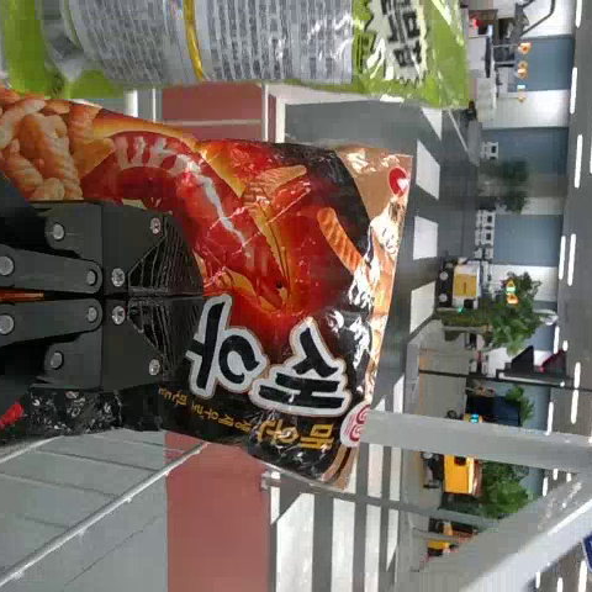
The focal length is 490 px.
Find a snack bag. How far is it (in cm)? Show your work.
Location: (68, 48)
Opposite edges: (5, 54), (465, 54)
Size in the image = 465 − 5 = 460 px
Actual size ≈ 22.5 cm
Distance = focal length × actual size / size in the image = 490 × 22.5 / 460 = 24.0 cm
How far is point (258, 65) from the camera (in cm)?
23.0
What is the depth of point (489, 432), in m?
0.260
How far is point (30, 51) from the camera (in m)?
0.231
